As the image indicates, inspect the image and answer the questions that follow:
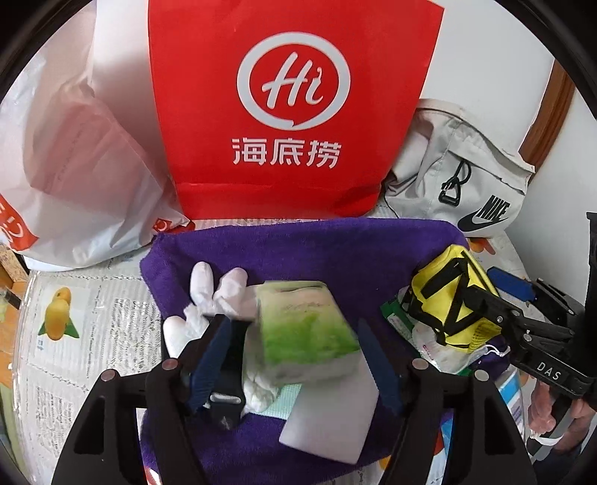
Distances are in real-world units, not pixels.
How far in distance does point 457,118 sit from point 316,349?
27.3 cm

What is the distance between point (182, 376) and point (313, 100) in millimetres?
191

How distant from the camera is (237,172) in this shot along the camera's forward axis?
19.9 cm

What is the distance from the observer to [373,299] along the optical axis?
21.4cm

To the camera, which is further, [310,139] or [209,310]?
[310,139]

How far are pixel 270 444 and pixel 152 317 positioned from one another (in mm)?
146

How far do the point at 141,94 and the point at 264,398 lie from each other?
0.29 m

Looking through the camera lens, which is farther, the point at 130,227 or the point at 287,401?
the point at 130,227

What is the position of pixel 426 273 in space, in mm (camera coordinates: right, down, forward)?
(131, 14, 202)

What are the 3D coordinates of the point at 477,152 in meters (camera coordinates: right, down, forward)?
(0.225, -0.131, 0.191)

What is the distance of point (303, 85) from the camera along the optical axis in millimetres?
135

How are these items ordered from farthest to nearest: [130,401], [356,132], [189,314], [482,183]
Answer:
[482,183] > [356,132] > [189,314] > [130,401]

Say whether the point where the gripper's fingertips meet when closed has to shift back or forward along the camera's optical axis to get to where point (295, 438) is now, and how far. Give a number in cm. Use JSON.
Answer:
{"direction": "back", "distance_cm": 2.3}

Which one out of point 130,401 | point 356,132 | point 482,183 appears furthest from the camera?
point 482,183

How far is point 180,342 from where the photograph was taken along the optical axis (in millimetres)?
122

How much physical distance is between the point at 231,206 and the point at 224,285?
0.339 ft

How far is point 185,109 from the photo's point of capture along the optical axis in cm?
13.8

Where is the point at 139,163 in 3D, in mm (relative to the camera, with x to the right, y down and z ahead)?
(-150, -93, 170)

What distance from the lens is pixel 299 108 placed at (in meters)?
0.15

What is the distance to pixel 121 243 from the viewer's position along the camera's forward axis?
17.8cm

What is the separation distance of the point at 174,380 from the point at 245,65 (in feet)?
0.62

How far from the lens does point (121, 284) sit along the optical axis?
185 millimetres

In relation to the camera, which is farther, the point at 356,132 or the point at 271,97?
the point at 356,132

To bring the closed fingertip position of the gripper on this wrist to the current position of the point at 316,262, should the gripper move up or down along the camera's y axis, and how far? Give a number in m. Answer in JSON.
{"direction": "up", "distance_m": 0.031}

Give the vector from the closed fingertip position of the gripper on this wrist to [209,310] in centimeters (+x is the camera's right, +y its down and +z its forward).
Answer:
(-5.4, -0.2, 0.5)

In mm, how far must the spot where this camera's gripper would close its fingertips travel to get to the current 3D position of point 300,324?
7

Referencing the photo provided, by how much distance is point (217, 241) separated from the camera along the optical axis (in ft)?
0.63
